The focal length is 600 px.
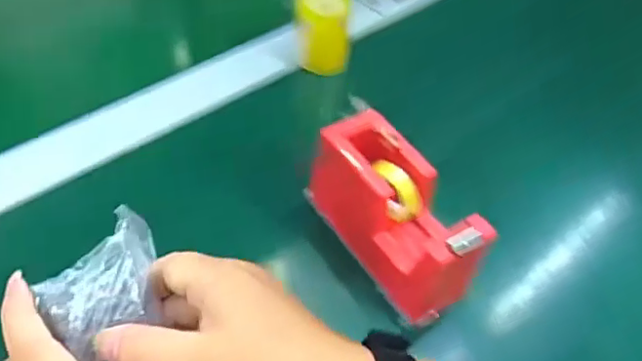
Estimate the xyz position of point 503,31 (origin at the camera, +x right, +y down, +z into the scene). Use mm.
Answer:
(428, -348, 1415)

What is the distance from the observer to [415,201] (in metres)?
0.39

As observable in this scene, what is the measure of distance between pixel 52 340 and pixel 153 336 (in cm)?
4.3

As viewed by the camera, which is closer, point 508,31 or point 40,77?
point 40,77

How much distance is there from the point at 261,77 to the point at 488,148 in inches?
47.31

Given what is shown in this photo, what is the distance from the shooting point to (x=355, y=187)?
410 mm

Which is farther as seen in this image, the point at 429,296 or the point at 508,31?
the point at 508,31

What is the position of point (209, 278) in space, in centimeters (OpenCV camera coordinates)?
(-5.0, 4.4, 27.0)

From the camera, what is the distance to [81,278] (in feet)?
0.88

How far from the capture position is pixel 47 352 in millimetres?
255

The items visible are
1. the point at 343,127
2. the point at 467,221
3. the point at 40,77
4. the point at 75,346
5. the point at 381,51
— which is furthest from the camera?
the point at 381,51

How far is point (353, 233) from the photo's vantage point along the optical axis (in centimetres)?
43.5

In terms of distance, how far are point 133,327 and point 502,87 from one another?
1.40m

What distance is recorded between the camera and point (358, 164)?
1.320 ft

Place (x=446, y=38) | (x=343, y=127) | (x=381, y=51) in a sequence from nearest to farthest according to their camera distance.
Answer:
(x=343, y=127)
(x=446, y=38)
(x=381, y=51)

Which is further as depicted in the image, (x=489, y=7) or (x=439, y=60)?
(x=439, y=60)

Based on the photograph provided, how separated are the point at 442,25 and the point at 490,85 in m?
0.20

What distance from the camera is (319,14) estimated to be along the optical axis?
21.58 inches

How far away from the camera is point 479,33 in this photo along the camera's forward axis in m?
1.48

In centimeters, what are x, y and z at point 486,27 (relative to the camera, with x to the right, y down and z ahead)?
(39.5, -36.5, 144.7)

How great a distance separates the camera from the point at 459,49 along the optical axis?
60.78 inches

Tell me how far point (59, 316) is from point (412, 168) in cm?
24.0

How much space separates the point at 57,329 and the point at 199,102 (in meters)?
0.30
